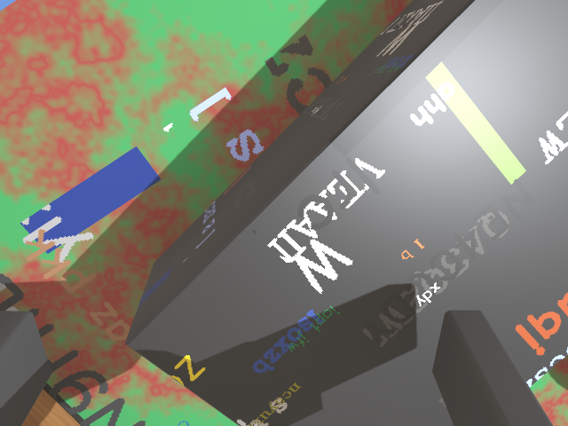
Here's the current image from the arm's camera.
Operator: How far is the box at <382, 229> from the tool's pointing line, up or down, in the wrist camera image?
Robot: 2.5 centimeters up.
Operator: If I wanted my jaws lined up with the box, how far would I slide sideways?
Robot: 4.1 centimeters to the right.
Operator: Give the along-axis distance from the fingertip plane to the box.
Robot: Approximately 1.9 centimeters.
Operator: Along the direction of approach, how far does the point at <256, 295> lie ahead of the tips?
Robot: Approximately 1.1 centimeters.
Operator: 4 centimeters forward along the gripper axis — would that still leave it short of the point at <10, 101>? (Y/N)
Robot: Y.
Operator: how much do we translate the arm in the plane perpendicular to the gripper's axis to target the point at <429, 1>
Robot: 6.2 centimeters to the right / 8.3 centimeters up.
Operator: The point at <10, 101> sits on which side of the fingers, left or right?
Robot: Left.
